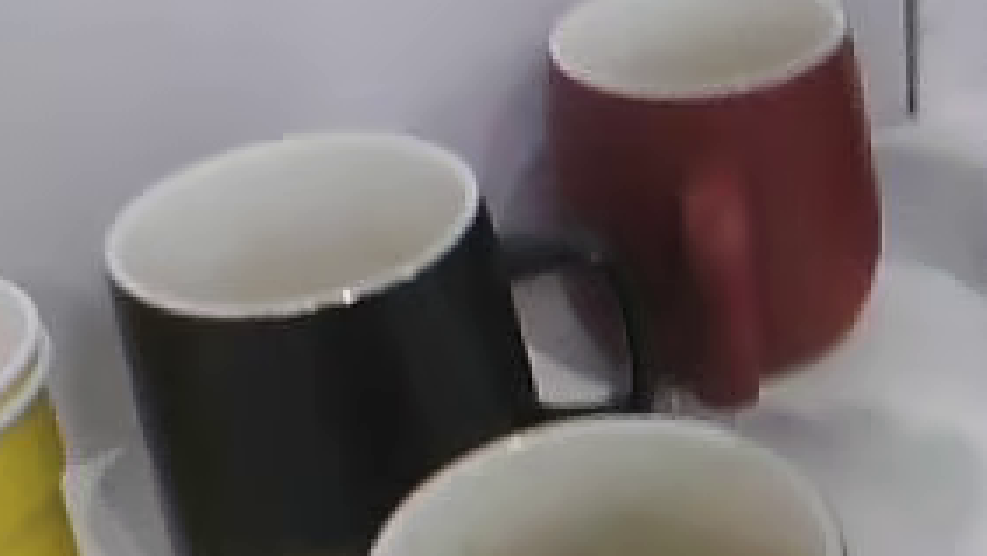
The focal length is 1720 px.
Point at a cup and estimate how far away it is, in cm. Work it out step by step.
Location: (712, 134)
Edges: (568, 212), (872, 163)
Span in the image = √((872 − 568)² + (212 − 163)²) = 308 px
Physical span ≈ 8.0 cm
Distance = focal length × physical span / span in the image = 1720 × 8.0 / 308 = 44.7 cm
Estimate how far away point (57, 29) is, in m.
0.41
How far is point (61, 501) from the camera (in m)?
0.36
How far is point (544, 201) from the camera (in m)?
0.51
